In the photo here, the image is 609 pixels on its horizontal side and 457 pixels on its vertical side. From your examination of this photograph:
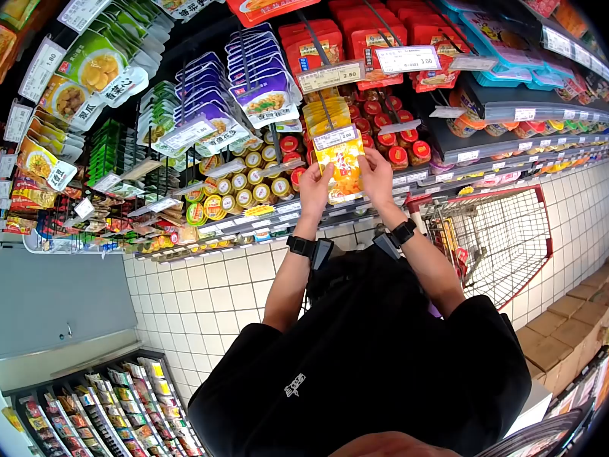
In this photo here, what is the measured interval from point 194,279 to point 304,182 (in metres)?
1.724

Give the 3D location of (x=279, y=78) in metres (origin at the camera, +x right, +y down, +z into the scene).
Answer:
(-0.040, -0.264, 0.353)

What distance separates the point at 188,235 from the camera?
136.9 centimetres

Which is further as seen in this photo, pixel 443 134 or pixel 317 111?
pixel 443 134

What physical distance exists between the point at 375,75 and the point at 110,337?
2.766 m

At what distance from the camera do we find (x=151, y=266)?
6.308 feet

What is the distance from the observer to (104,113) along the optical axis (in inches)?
17.94

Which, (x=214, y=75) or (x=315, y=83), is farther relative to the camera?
(x=214, y=75)

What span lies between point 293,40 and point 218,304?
1839mm

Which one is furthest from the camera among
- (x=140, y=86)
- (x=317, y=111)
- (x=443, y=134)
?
(x=443, y=134)

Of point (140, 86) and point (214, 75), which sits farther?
point (214, 75)

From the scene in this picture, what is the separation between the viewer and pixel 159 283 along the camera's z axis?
189.3cm

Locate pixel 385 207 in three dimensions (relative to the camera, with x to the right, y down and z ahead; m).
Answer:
(0.171, -0.044, 0.474)

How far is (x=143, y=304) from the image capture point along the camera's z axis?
1924mm

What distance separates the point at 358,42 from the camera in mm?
326

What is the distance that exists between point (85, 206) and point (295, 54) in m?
0.601

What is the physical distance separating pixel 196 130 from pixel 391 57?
1.099 ft

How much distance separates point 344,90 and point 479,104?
473mm

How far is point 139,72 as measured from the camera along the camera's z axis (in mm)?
213

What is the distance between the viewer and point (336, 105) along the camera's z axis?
52.5cm

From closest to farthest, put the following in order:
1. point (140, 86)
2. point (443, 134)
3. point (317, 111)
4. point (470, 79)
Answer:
point (140, 86) → point (470, 79) → point (317, 111) → point (443, 134)

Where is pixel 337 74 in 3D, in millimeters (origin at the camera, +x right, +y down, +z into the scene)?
(52, -224, 289)

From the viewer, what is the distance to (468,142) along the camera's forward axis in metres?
0.620
